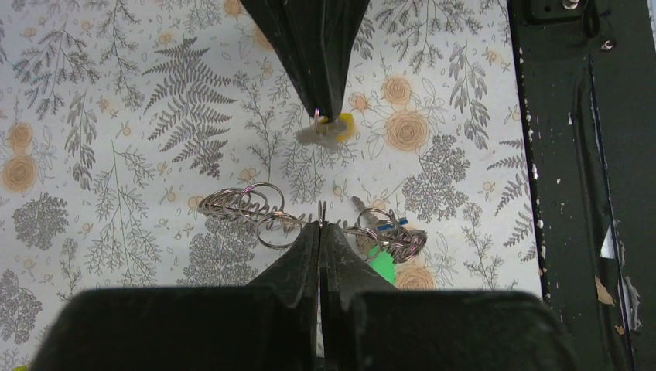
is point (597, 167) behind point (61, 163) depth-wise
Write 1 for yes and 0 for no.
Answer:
0
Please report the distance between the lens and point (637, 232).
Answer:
Approx. 29.0 cm.
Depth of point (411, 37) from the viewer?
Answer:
Approx. 33.2 cm.
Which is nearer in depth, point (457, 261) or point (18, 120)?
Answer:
Point (457, 261).
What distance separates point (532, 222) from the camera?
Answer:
Approx. 30.2 cm.
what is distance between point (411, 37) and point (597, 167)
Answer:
Approx. 21.2 cm.
